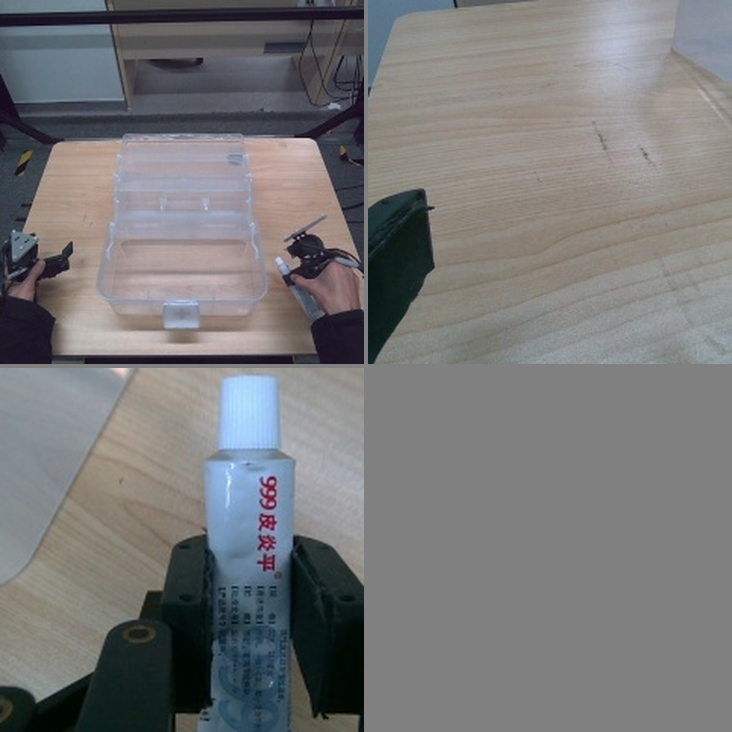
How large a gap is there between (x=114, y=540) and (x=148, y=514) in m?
0.02

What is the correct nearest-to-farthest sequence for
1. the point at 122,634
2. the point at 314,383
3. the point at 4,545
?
1. the point at 122,634
2. the point at 314,383
3. the point at 4,545

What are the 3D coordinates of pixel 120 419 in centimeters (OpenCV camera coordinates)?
(-2.2, -4.7, 14.8)

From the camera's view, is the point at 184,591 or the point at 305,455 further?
the point at 305,455

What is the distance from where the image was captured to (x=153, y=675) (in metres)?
0.06

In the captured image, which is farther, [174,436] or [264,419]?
[174,436]

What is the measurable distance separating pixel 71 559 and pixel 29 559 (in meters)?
0.02

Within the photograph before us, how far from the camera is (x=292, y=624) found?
0.10 meters

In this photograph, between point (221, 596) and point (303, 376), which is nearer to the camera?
point (221, 596)

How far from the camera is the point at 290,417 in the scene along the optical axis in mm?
138

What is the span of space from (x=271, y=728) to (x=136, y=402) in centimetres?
11.5

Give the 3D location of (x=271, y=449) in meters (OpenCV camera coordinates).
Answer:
(0.021, -0.024, 0.094)

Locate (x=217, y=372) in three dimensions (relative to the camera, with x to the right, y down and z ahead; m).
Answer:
(0.013, -0.063, 0.141)

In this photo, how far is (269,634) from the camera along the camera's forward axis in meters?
0.09

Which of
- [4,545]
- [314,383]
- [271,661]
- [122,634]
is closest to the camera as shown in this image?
[122,634]

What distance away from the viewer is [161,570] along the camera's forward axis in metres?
0.15

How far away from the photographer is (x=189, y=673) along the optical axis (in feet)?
0.26

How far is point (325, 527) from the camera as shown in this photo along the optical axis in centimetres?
13.8

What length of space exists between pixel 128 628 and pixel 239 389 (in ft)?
0.19

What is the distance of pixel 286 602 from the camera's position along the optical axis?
94mm

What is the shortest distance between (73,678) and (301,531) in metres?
0.10

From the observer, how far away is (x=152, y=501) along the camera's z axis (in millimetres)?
148
